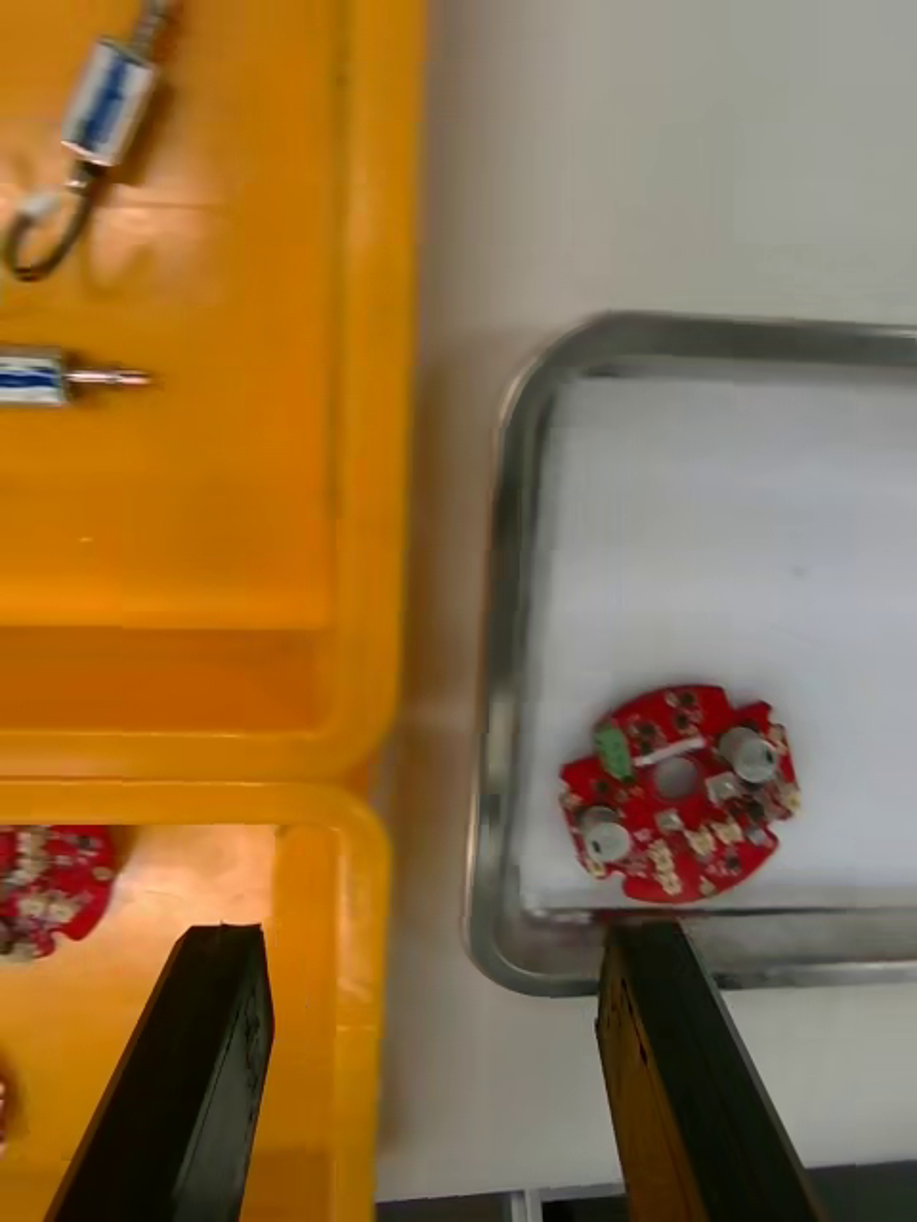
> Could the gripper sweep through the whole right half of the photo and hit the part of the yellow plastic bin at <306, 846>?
No
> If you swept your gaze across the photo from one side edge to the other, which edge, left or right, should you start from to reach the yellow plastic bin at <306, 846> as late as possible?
Right
